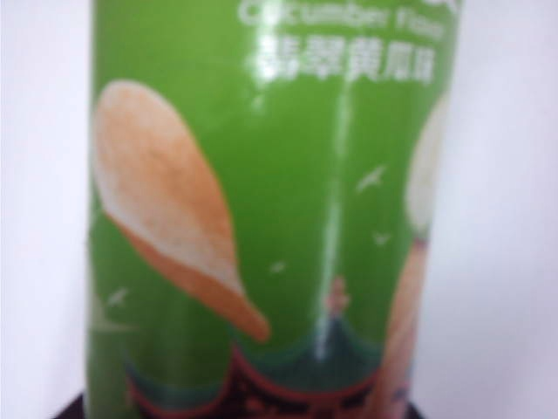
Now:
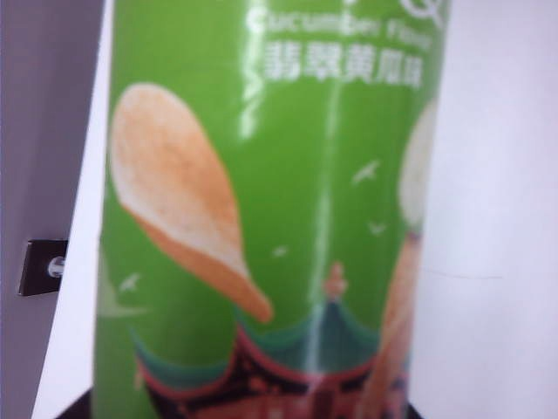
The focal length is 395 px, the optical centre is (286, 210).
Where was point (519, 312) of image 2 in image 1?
out of view
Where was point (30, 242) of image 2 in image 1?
out of view
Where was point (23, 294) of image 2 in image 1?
out of view
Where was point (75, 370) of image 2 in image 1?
out of view
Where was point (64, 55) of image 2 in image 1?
out of view
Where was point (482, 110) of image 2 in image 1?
out of view
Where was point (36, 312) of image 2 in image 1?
out of view
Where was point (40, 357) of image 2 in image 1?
out of view
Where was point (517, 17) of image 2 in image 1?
out of view
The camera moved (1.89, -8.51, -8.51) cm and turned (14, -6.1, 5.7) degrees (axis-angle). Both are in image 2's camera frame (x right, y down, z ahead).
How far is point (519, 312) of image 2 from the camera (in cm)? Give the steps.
Same point in image 1: out of view, so can't triangulate
Depth ≈ 17.5 cm
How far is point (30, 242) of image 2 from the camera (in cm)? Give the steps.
Same point in image 1: out of view, so can't triangulate
Depth ≈ 60.2 cm
